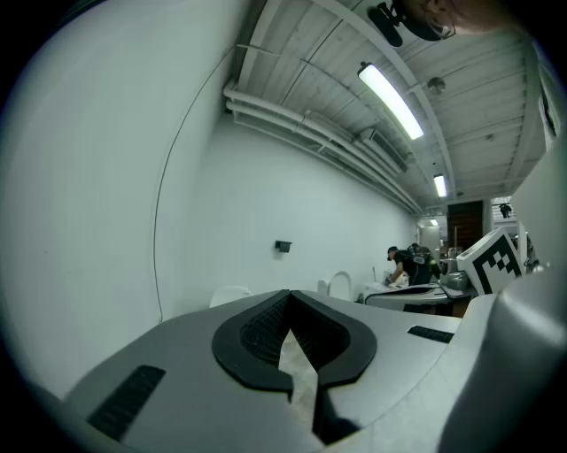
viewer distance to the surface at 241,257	1.44 m
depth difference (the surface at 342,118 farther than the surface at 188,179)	0.47 m
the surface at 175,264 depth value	1.00 m
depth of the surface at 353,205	2.29 m
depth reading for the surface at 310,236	1.84 m
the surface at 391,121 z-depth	1.11 m
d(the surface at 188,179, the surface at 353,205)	2.47 m
